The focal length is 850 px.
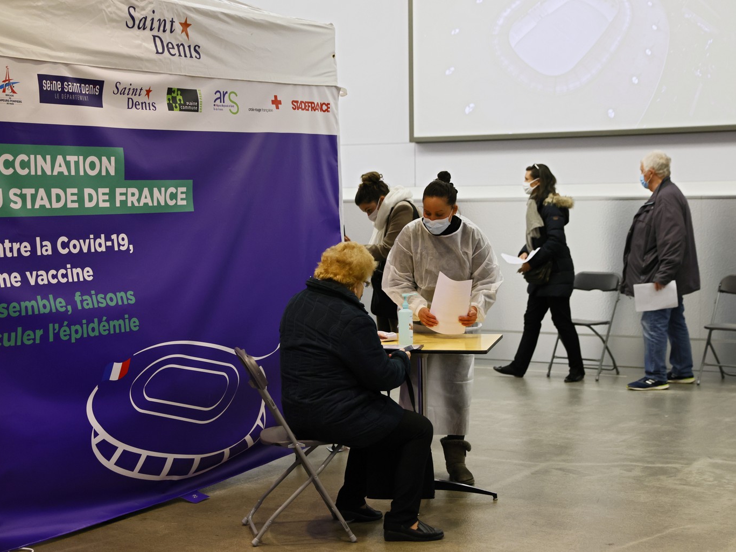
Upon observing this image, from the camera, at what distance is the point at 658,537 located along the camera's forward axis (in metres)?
3.55

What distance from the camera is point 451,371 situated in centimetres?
424

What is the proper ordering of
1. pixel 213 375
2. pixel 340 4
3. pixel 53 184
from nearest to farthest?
pixel 53 184 < pixel 213 375 < pixel 340 4

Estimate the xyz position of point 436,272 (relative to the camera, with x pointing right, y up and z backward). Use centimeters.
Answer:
(35, 2, -434)

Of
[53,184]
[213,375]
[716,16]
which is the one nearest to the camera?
[53,184]

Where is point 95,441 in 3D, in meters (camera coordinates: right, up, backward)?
(-1.20, -0.73, -3.74)

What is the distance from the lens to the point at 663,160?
6646 mm

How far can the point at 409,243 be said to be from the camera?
4.38 meters

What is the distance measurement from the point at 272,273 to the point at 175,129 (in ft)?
3.07

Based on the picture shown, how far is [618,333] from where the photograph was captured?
7.42 meters

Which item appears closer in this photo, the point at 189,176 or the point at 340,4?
the point at 189,176

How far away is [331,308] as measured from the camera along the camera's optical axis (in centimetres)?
340

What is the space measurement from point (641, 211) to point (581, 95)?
149cm

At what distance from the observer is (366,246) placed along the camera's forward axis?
586 centimetres

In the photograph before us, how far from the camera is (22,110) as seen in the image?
11.4 ft

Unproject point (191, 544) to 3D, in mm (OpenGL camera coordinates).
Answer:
(-735, -1119, -3546)

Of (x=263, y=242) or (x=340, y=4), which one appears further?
(x=340, y=4)

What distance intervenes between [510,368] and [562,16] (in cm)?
322

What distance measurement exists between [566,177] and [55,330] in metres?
5.32

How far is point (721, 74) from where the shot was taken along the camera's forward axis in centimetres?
718

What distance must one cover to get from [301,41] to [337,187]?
85 cm

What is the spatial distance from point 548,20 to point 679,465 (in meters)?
4.62

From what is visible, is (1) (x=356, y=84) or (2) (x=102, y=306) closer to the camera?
(2) (x=102, y=306)
